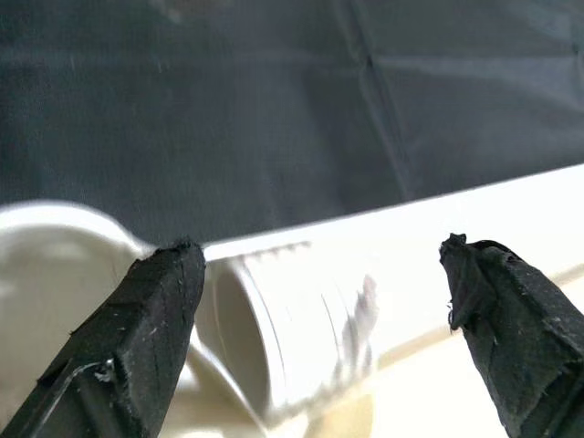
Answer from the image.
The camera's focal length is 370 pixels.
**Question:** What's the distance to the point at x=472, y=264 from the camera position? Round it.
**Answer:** 0.09 metres

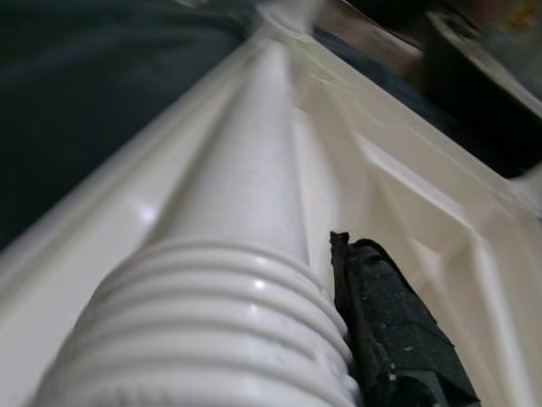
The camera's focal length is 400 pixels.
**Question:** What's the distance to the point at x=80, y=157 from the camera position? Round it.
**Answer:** 0.19 metres

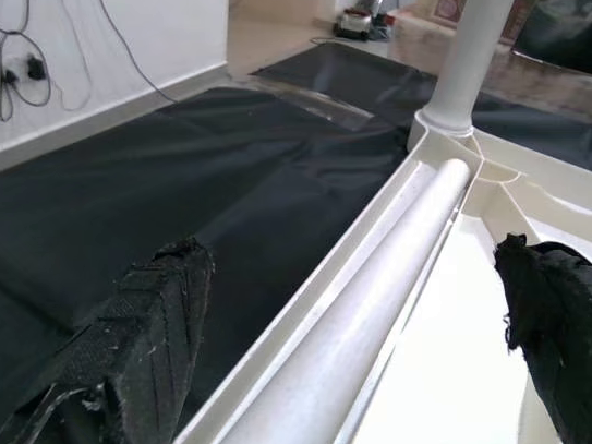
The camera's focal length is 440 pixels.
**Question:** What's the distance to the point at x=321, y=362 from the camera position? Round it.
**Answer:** 0.17 metres

